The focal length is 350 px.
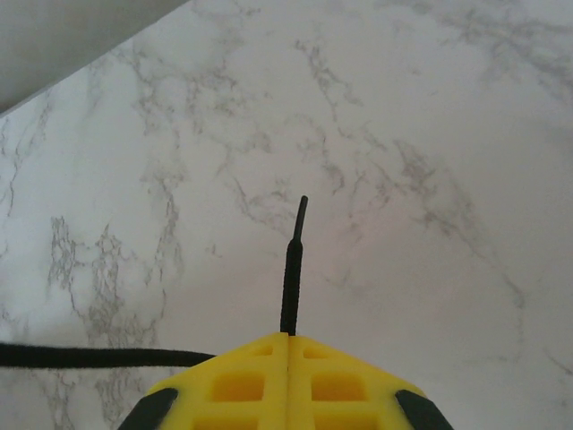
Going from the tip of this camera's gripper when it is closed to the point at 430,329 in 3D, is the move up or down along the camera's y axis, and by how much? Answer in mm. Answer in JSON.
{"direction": "down", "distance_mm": 28}

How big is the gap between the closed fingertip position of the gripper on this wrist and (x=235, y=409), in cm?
3.5

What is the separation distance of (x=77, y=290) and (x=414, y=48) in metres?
0.327

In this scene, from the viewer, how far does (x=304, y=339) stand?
0.283 ft

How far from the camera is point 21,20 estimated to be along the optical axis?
37.6 cm

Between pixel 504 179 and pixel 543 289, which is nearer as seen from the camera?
pixel 543 289

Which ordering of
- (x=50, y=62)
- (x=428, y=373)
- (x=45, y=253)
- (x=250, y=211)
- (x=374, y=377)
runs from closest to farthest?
(x=374, y=377), (x=428, y=373), (x=250, y=211), (x=45, y=253), (x=50, y=62)

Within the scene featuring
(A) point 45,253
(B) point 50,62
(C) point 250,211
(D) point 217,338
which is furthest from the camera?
(B) point 50,62

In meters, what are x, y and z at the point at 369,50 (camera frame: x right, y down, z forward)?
(0.070, -0.141, 0.296)

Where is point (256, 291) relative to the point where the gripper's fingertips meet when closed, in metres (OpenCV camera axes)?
(-0.020, 0.013, 0.141)

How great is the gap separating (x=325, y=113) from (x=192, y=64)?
14.8cm

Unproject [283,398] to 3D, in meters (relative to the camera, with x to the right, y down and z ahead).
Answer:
(-0.001, 0.032, 0.062)

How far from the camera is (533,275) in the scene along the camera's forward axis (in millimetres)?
202

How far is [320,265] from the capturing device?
0.231 meters

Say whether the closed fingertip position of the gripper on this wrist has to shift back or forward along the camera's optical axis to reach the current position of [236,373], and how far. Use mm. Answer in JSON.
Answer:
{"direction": "back", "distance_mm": 21}

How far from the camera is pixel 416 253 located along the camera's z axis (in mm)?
222

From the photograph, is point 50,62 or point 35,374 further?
point 50,62

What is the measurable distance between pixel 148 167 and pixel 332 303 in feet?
0.625

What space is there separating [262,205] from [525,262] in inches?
6.70

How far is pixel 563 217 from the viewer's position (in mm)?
211

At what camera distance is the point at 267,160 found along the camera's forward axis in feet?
0.898

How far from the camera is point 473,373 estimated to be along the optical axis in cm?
19.0

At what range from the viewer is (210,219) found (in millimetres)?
263

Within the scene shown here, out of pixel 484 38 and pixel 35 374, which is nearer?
pixel 35 374

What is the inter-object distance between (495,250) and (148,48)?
1.192ft

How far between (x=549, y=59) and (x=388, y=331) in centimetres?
23.2

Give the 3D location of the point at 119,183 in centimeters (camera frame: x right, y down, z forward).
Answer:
(-14.1, -2.9, 29.6)
